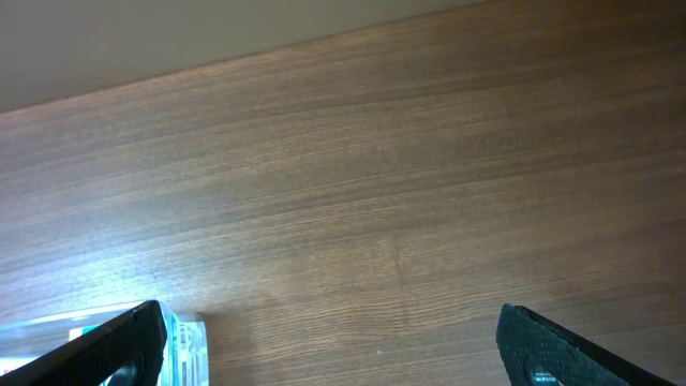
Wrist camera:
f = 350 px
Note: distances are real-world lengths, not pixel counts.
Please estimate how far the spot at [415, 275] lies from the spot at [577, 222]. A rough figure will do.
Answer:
Around 18 cm.
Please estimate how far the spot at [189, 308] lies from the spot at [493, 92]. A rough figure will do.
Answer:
Around 44 cm.
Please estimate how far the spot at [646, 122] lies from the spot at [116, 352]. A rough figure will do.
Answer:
Around 54 cm.
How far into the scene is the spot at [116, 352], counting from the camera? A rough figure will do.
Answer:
Around 7 cm.
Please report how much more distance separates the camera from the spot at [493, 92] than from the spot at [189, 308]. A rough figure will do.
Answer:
Around 6 cm.
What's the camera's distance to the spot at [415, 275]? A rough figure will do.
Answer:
Around 37 cm.
